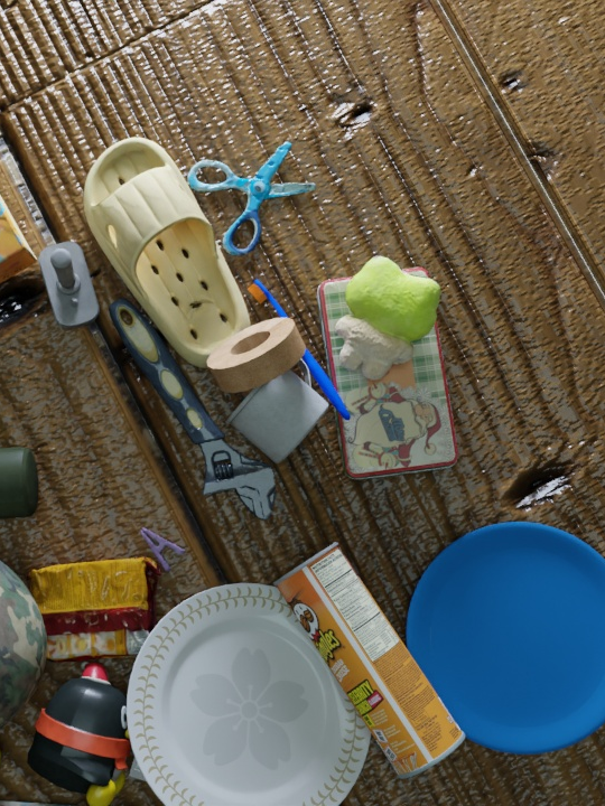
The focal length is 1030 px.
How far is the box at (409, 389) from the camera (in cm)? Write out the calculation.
Edge pixels: (350, 278), (382, 476)
Real span across the line of sight ≈ 20.3 cm
Span in the image = √((382 - 350)² + (476 - 278)²) = 201 px
Depth = focal length × real span / span in the image = 1030 × 20.3 / 201 = 104.0 cm
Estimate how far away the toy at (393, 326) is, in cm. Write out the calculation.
Edge pixels: (421, 275), (370, 380)
Real span across the line of sight ≈ 11.4 cm
Span in the image = √((421 - 370)² + (380 - 275)²) = 117 px
Depth = focal length × real span / span in the image = 1030 × 11.4 / 117 = 100.4 cm
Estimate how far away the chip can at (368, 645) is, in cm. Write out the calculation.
Edge pixels: (304, 562), (437, 764)
Real span across the line of sight ≈ 23.2 cm
Span in the image = √((437 - 304)² + (764 - 562)²) = 242 px
Depth = focal length × real span / span in the image = 1030 × 23.2 / 242 = 98.7 cm
